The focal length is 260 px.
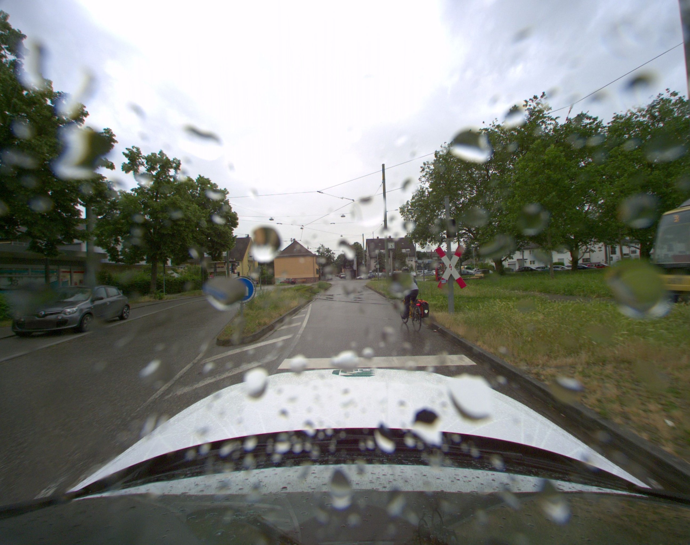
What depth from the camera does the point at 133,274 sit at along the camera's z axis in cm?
2648

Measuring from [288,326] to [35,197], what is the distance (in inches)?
519

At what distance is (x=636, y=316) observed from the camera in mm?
5029

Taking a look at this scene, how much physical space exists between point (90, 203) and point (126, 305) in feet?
23.2

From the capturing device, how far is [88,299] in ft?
29.5

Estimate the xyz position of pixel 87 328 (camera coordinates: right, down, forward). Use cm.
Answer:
(-892, 194, 880)

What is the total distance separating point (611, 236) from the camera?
26.8 metres

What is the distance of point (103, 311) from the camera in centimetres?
953

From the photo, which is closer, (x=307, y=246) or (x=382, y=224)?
(x=382, y=224)

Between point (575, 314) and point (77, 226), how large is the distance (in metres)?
21.0

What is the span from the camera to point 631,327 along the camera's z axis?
4269mm

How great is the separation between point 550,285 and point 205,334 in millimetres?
16000

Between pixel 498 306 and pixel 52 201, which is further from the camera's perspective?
pixel 52 201

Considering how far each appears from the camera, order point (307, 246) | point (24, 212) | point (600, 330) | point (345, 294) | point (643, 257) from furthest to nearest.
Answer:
1. point (307, 246)
2. point (345, 294)
3. point (24, 212)
4. point (643, 257)
5. point (600, 330)

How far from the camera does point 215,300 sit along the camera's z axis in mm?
6362

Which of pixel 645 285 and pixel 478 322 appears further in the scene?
pixel 645 285

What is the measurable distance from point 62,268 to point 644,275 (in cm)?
3201

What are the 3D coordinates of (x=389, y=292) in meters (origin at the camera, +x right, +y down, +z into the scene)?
(2.48, 1.31, 16.14)

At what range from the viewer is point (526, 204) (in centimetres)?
1855

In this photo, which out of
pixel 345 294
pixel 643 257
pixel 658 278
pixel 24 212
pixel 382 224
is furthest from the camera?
pixel 382 224

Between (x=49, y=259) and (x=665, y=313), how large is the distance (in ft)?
86.0

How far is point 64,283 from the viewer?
19.1 m

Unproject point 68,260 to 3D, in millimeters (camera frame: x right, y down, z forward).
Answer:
(-21053, -742, 19343)
